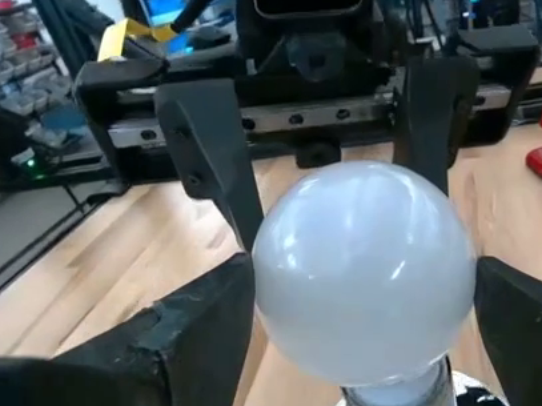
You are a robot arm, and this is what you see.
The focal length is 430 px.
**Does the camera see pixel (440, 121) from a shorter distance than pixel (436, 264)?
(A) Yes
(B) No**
(B)

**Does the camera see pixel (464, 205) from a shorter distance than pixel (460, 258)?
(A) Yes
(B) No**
(B)

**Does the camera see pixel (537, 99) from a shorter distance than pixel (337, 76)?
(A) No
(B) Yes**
(A)

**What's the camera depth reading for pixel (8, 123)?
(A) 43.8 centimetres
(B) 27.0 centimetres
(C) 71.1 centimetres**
(C)

